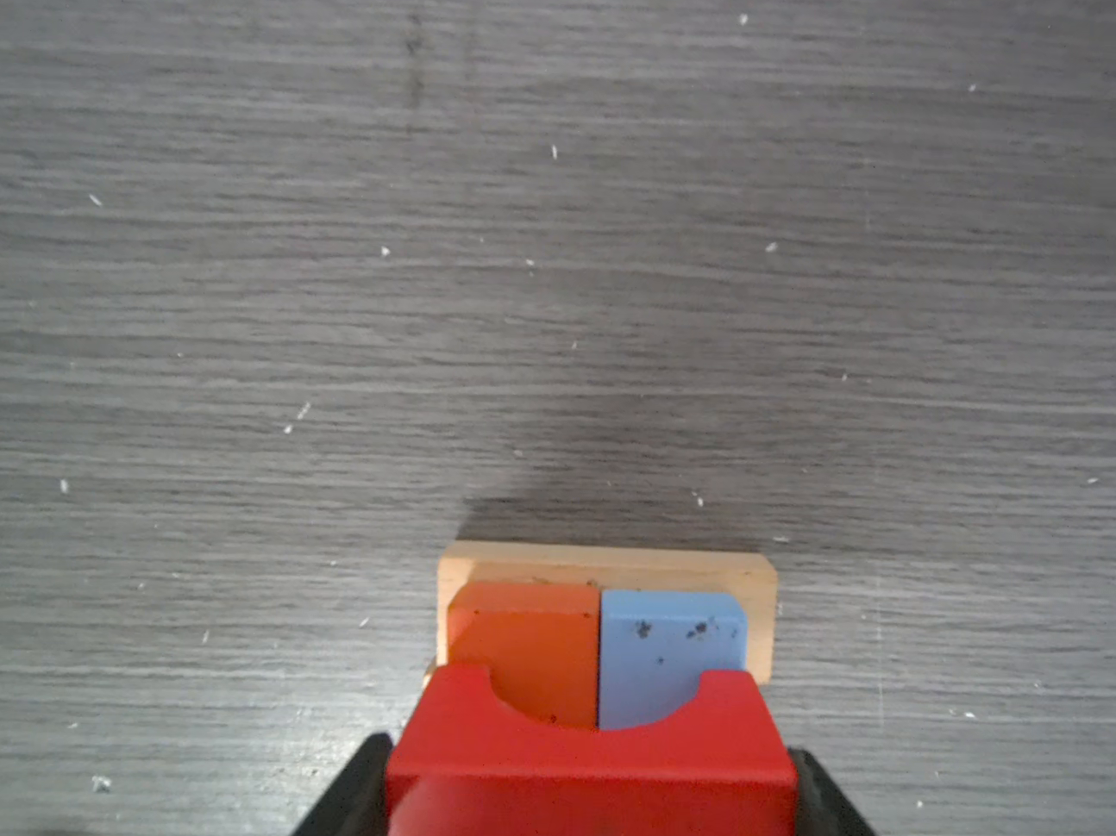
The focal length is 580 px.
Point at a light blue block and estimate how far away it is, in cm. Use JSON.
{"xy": [667, 641], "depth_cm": 10.9}
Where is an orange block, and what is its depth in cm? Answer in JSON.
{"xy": [529, 641], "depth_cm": 10.9}
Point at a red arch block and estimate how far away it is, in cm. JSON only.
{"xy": [591, 828], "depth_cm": 7.8}
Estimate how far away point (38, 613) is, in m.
0.143
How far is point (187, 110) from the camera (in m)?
0.129
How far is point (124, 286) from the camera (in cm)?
13.4
